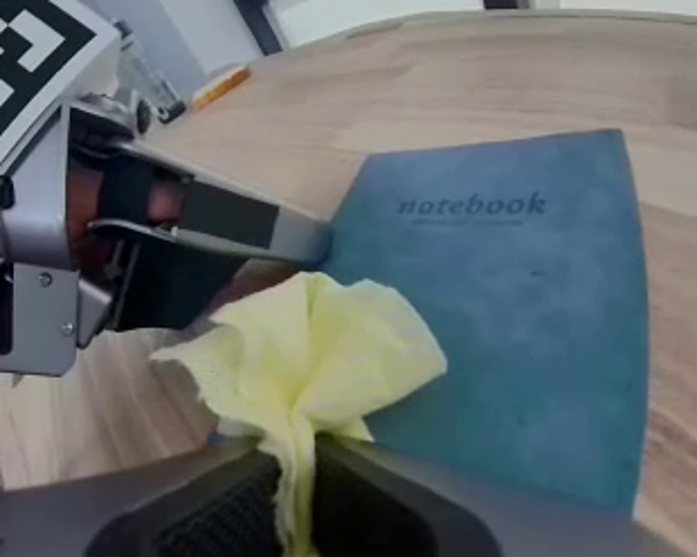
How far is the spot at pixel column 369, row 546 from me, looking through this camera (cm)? I'd estimate 7.5 centimeters.
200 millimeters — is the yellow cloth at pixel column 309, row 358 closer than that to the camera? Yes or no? Yes.
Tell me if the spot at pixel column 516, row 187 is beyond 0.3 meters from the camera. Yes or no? No.
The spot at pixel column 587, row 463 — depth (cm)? Roughly 8.2 centimeters.
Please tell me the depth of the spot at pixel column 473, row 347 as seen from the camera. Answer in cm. The depth is 11.9 centimeters.
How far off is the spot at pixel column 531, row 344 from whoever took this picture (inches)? 4.3 inches.
